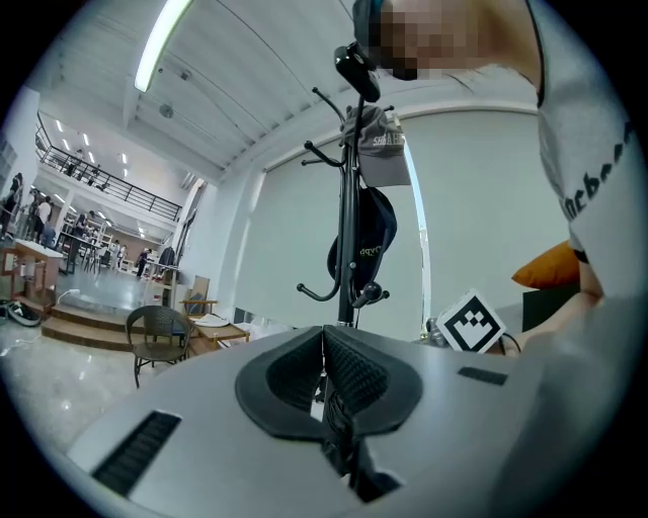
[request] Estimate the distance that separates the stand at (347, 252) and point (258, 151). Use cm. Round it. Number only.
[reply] 225
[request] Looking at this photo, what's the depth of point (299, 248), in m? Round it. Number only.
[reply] 1.25
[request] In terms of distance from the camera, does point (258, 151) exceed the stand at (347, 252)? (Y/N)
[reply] Y.
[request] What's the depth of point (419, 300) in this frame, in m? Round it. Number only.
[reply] 0.72
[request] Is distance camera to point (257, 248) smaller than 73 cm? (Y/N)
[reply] N.
